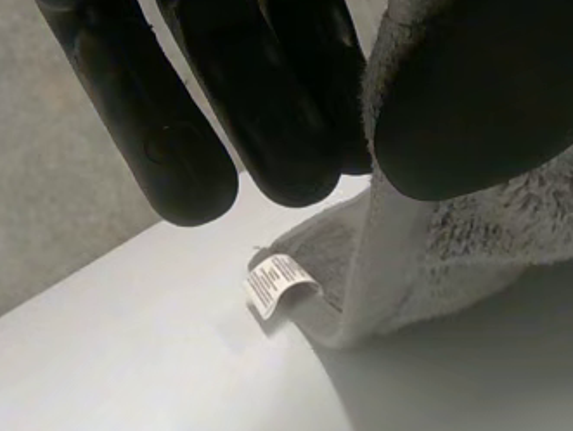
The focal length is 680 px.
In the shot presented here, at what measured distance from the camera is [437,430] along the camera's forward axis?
27.0 cm

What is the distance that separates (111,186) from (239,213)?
5.49 inches

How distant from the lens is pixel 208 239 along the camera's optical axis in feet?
1.88

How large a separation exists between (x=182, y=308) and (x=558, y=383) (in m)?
0.29

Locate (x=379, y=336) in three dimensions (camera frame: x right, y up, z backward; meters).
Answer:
(0.047, -0.060, -0.336)

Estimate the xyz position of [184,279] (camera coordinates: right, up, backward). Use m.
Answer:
(-0.076, -0.048, -0.526)

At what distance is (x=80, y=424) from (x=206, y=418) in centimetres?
10.0

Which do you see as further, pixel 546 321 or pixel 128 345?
pixel 128 345

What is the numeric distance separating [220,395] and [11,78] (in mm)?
376

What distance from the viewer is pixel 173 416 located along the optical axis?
1.230ft

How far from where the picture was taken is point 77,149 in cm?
63.8

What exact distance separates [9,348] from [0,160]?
0.17 metres

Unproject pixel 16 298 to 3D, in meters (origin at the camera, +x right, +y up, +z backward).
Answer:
(-0.246, -0.076, -0.657)

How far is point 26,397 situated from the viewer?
1.592 feet

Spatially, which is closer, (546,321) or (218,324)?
(546,321)

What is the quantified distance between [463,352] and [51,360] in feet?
1.09

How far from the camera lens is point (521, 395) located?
26.1 centimetres

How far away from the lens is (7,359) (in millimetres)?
562

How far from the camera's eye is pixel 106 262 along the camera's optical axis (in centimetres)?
64.7

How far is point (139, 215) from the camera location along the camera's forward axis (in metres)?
0.67
